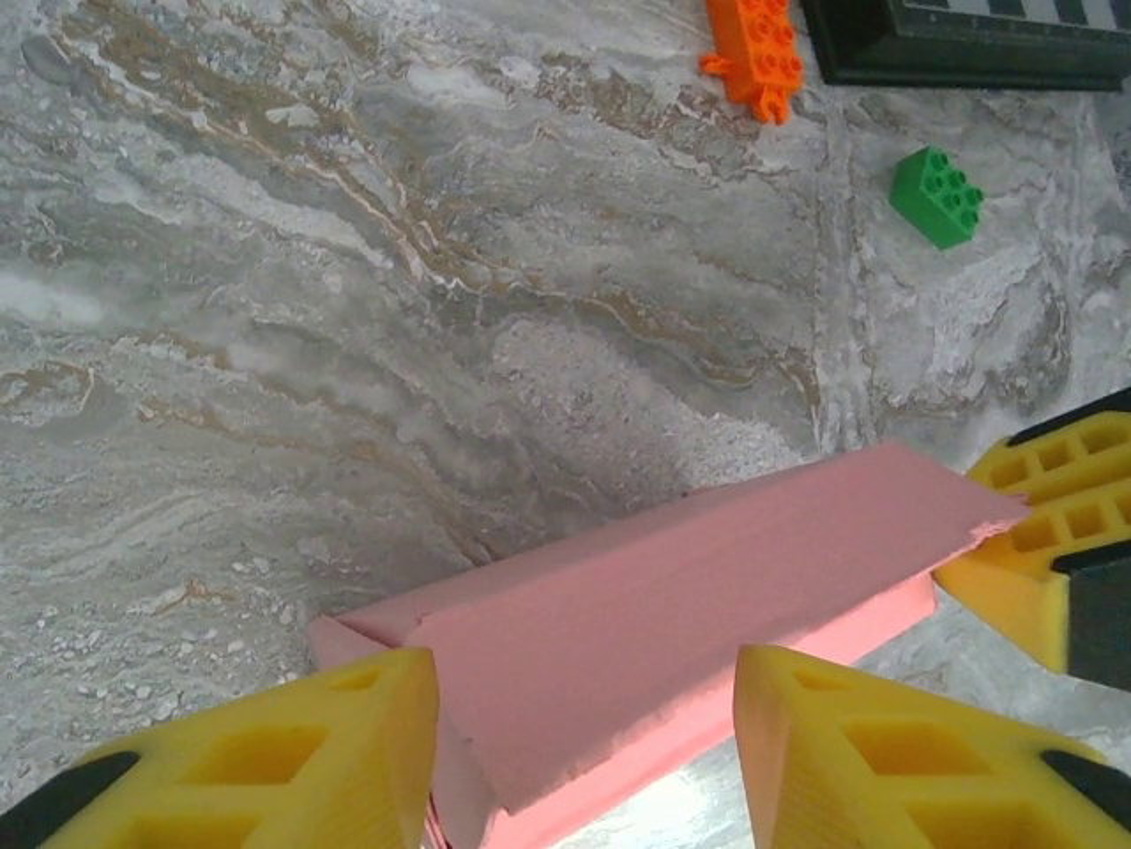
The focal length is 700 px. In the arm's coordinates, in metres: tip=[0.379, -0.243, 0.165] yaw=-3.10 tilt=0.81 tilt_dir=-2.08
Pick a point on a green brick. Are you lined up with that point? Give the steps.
Green brick: pixel (937, 191)
Going straight down, the gripper lands at: (490, 660)
Gap right in the image ≈ 0.282 m
Gap up in the image ≈ 0.217 m
Image right, in the arm's axes = (cos(yaw), sin(yaw)) = (cos(-3.10), sin(-3.10)) = (-0.999, -0.042)
Image up, in the arm's axes = (-sin(yaw), cos(yaw)) = (0.042, -0.999)
Move = gap right × image right + gap up × image up = 0.282 × (-0.999, -0.042) + 0.217 × (0.042, -0.999) = (-0.273, -0.229) m
Goal = tip + move = (0.379, -0.243) + (-0.273, -0.229) = (0.106, -0.472) m
Length of the move = √((-0.273)² + (-0.229)²) = 0.356 m
Lined up (within 0.02 m)? 0.356 ≥ 0.02, so no
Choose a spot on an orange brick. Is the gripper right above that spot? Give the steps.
Orange brick: pixel (751, 50)
Going straight down, the gripper lands at: (490, 660)
Gap right in the image ≈ 0.153 m
Gap up in the image ≈ 0.252 m
Image right, in the arm's axes = (cos(yaw), sin(yaw)) = (cos(-3.10), sin(-3.10)) = (-0.999, -0.042)
Image up, in the arm's axes = (-sin(yaw), cos(yaw)) = (0.042, -0.999)
Move = gap right × image right + gap up × image up = 0.153 × (-0.999, -0.042) + 0.252 × (0.042, -0.999) = (-0.142, -0.258) m
Goal = tip + move = (0.379, -0.243) + (-0.142, -0.258) = (0.237, -0.501) m
Length of the move = √((-0.142)² + (-0.258)²) = 0.294 m
Lined up (within 0.02 m)? 0.294 ≥ 0.02, so no
